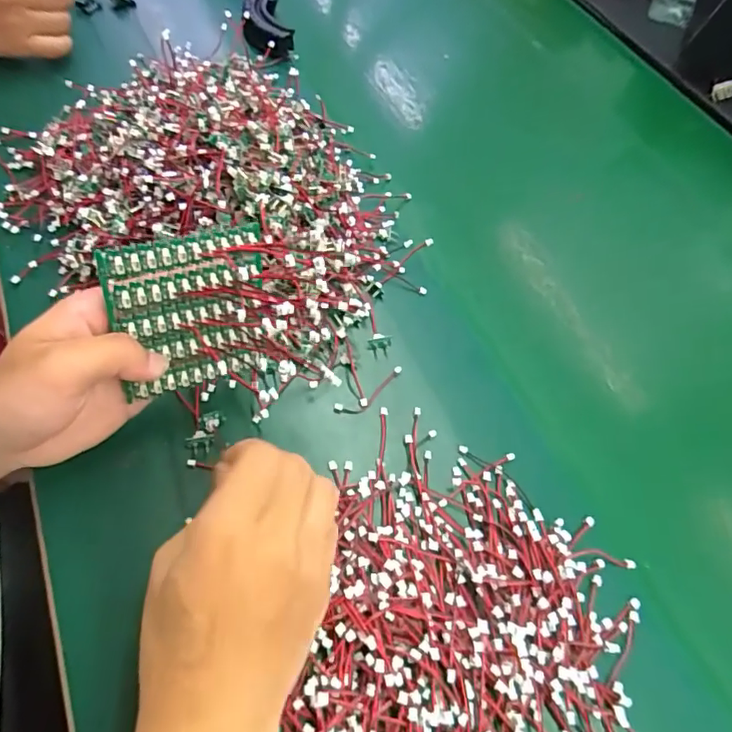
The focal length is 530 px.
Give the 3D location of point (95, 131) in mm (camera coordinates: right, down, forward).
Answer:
(-214, -183, 381)

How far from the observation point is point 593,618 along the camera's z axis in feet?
1.001

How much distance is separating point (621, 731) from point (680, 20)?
795 mm

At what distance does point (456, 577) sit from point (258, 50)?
0.493 meters

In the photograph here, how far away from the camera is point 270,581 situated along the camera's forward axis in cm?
21.0

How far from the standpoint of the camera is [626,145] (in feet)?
1.823

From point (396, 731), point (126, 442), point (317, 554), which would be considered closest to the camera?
point (317, 554)

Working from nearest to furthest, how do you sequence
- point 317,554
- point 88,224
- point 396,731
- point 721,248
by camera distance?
point 317,554, point 396,731, point 88,224, point 721,248

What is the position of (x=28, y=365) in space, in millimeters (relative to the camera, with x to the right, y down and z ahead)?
(-155, 0, 222)

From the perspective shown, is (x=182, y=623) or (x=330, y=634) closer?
(x=182, y=623)

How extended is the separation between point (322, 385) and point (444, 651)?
0.528 feet

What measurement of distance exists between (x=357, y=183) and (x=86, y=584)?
1.110 ft

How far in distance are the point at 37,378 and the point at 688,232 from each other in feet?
1.826

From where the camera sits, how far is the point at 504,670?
11.15 inches

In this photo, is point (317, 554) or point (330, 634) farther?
point (330, 634)

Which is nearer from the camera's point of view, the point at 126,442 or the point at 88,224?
the point at 126,442

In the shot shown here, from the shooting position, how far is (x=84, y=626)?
0.839 feet

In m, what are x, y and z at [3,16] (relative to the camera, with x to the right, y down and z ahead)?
(-0.311, -0.299, 0.401)

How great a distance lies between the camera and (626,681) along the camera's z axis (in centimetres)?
29.7

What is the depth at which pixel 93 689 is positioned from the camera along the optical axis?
246mm

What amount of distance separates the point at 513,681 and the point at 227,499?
17.3 cm

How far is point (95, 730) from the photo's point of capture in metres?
0.239

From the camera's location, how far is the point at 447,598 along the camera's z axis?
11.42 inches
